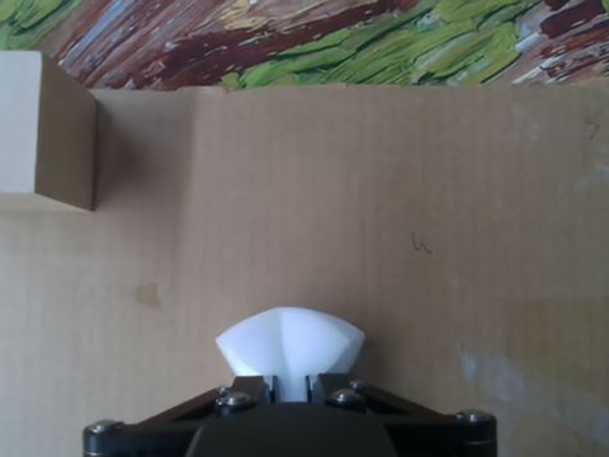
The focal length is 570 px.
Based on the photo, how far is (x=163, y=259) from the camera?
284 mm

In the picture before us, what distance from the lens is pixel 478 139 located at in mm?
287

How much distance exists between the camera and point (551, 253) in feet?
0.93

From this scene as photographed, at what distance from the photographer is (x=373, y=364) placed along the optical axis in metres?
0.28

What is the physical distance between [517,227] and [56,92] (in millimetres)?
222

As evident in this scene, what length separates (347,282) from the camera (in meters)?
0.28

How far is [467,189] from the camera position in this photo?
0.28 m

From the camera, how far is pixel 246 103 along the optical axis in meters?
0.29

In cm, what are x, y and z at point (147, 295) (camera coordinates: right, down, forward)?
(-7.7, 3.3, 28.3)

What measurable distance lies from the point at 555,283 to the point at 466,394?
0.07m

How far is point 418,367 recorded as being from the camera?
279 millimetres

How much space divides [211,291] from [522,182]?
0.16 meters

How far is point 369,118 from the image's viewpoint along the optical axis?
0.948 feet

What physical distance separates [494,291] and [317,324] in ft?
0.31

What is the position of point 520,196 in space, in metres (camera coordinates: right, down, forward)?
(0.107, -0.016, 0.285)

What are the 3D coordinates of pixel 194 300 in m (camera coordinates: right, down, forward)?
(-0.054, 0.035, 0.282)

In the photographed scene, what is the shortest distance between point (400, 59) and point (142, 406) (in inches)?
8.45
